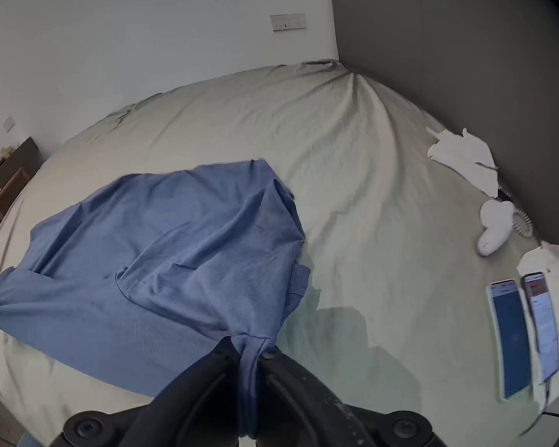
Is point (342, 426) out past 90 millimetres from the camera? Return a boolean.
False
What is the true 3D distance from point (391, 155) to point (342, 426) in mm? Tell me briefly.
About 403 millimetres apart.
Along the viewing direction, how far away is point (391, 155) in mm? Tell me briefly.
353 millimetres, roughly.
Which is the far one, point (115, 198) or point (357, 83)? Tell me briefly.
Point (357, 83), it's more distant.
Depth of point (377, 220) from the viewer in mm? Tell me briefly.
Somewhere near 257 millimetres.
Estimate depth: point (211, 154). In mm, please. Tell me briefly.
400 millimetres, roughly.
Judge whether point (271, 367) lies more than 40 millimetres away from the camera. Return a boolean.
True
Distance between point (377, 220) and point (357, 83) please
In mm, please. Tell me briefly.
Approximately 691 millimetres.
